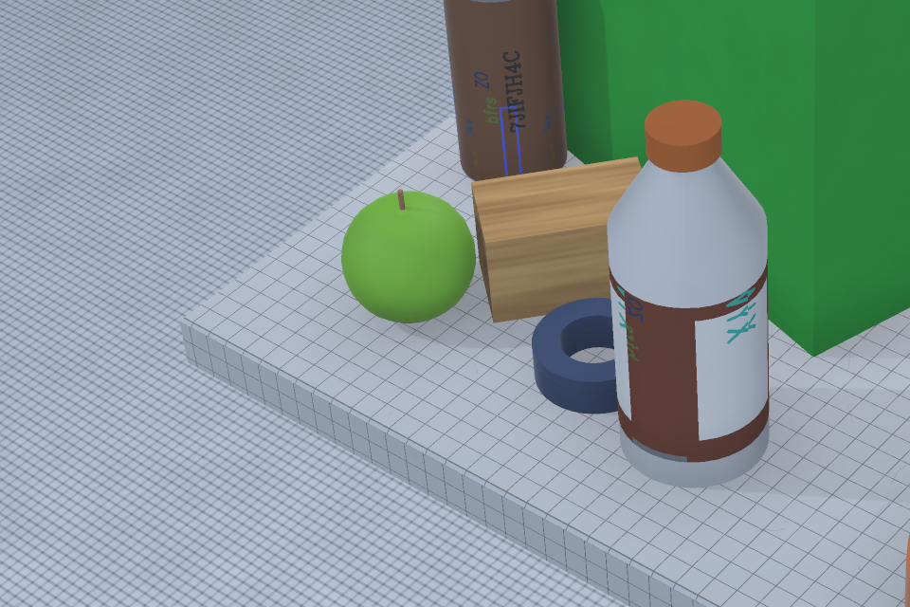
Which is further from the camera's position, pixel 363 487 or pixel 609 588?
pixel 363 487

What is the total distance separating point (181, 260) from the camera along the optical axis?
2.331 m

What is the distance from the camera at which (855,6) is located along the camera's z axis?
1024 millimetres

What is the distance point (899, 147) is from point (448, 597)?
0.962 m

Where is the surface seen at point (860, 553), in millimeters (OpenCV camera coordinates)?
(166, 102, 1038)

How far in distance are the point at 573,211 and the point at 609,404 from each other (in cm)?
9.5

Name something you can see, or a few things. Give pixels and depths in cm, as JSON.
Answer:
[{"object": "block", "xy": [547, 235], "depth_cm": 113.9}]

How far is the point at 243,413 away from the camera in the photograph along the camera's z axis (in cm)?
216.4

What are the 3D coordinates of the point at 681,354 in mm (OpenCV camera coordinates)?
(91, 21, 1027)

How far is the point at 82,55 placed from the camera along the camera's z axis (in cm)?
260.2

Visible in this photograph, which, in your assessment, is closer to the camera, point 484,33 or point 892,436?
point 892,436

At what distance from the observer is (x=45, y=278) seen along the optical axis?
2.328 metres

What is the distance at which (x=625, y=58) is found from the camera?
1170 millimetres

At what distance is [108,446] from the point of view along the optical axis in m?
2.147

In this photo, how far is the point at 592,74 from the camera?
1205 mm

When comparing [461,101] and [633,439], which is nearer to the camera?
[633,439]

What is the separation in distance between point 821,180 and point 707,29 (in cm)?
8.4

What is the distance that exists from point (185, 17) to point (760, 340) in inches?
65.99
